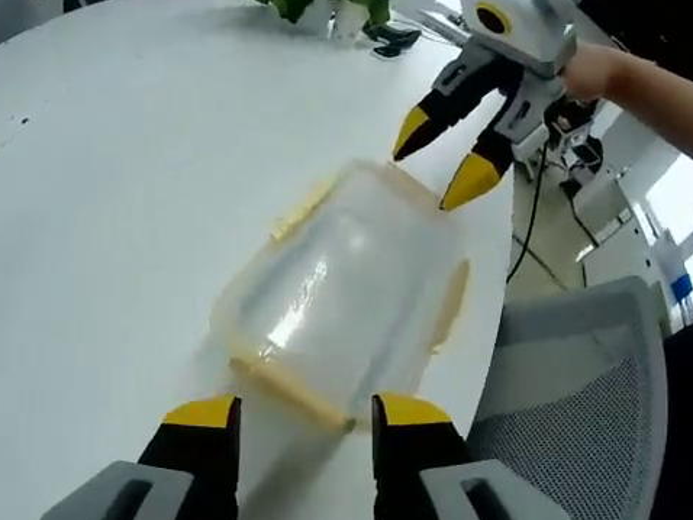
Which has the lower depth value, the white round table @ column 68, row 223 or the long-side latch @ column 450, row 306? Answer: The white round table.
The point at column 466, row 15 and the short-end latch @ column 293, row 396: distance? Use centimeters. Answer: Around 29.6 centimeters.
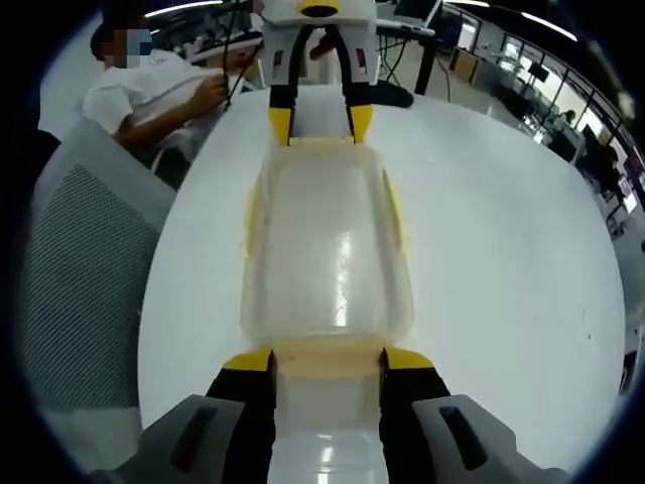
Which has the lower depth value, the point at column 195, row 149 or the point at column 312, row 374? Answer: The point at column 312, row 374.
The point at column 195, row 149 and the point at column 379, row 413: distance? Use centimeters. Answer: Around 68.9 centimeters.
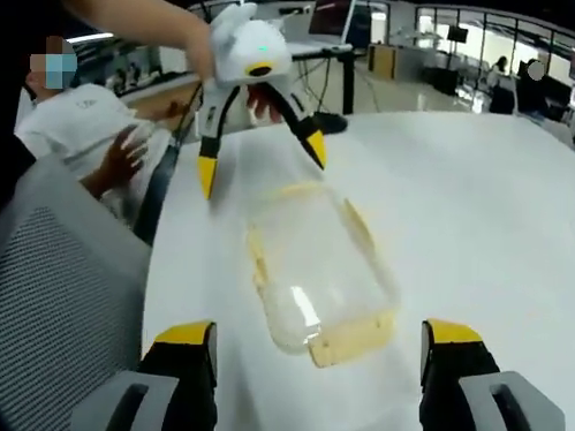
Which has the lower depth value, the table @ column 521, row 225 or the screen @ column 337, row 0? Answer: The table.
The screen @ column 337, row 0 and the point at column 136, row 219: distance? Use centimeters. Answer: Around 80.1 centimeters.
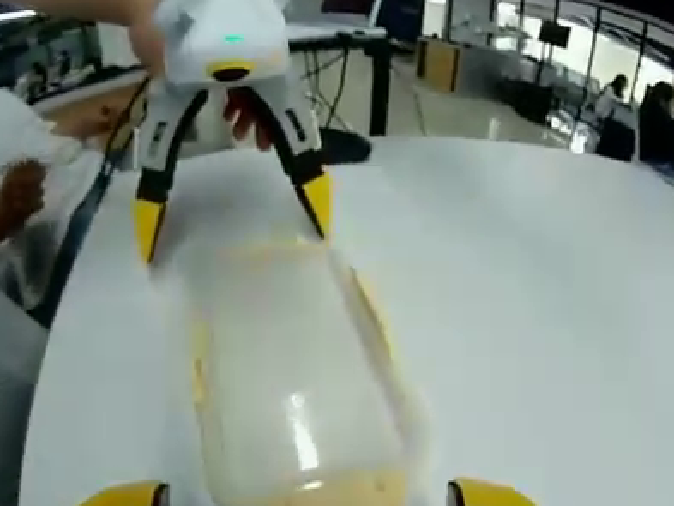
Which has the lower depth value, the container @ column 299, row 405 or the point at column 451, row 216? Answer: The container @ column 299, row 405.
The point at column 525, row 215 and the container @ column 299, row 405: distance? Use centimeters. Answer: Around 32.1 centimeters.
